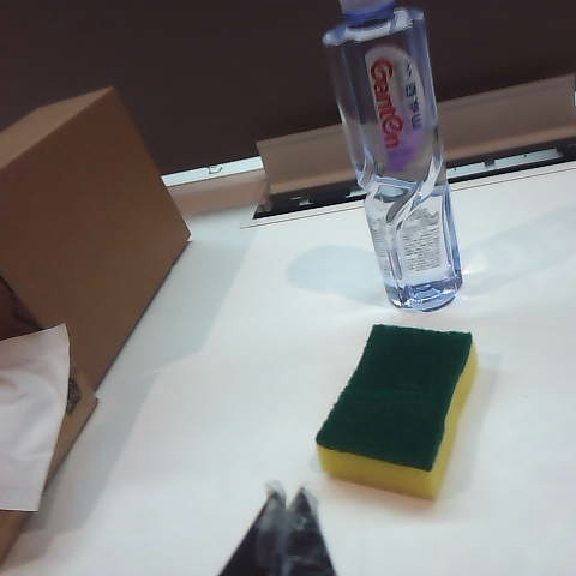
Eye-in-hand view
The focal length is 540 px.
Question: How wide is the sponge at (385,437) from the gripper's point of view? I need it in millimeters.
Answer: About 68 mm

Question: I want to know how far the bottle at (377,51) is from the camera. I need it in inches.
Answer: About 12.0 in

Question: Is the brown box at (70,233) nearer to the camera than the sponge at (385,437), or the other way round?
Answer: The sponge

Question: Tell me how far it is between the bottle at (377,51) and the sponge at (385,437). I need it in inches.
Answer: About 8.4 in

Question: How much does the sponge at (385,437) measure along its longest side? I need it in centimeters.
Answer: About 10.3 cm

